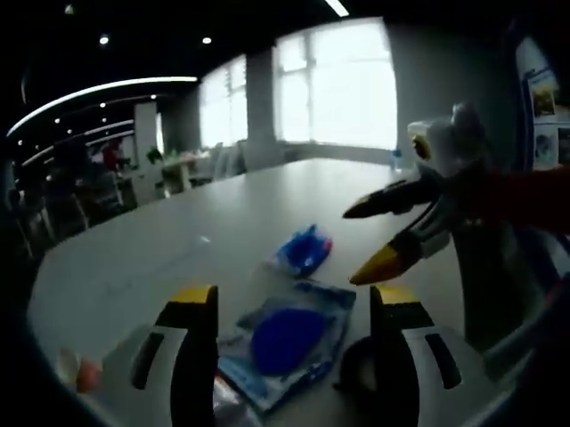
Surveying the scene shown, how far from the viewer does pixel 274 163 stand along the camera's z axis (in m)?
1.604

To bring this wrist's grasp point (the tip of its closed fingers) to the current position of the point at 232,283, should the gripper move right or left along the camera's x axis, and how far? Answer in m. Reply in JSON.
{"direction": "left", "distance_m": 0.107}

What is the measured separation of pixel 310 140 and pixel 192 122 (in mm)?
3282

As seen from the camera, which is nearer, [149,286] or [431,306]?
[431,306]

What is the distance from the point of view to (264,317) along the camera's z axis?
233mm

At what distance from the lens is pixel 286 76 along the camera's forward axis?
229.1cm

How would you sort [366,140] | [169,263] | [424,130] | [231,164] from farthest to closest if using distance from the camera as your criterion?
[231,164], [366,140], [169,263], [424,130]

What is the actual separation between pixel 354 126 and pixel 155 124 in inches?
200.34

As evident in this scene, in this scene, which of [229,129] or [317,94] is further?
[229,129]

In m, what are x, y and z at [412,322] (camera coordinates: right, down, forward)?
(0.055, 0.053, 0.063)

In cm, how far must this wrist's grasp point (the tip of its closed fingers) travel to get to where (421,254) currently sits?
11.7

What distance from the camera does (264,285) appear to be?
1.031 feet

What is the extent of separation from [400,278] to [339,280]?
0.121 metres

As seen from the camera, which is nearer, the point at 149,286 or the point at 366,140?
the point at 149,286

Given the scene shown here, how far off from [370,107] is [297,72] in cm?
117.4

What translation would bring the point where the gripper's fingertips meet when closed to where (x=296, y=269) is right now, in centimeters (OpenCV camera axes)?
(0.8, 5.9, 20.5)

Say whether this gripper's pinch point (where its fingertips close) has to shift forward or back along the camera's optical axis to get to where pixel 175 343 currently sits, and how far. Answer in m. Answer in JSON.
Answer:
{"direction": "back", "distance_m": 0.081}

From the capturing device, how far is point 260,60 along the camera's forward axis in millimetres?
2376

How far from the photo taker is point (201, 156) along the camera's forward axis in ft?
9.666

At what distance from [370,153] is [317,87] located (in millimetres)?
1112

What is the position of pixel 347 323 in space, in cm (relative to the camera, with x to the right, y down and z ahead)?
(7.9, 16.5, 22.8)

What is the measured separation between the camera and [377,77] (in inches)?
64.27

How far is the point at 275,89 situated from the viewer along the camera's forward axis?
8.014ft

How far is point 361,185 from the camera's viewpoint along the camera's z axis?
92.0 cm

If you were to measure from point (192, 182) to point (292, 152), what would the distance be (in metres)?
1.566

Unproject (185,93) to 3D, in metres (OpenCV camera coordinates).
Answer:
(-2.859, -3.060, 3.764)

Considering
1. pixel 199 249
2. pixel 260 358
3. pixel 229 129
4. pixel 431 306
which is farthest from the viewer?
pixel 229 129
